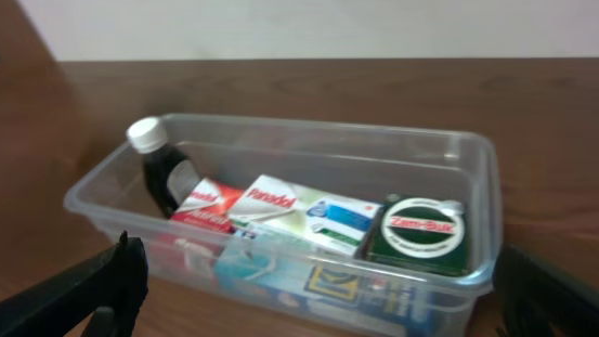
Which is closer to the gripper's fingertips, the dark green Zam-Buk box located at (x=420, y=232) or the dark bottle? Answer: The dark green Zam-Buk box.
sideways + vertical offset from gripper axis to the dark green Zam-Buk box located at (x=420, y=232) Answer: 2.8 inches to the right, then 3.7 inches down.
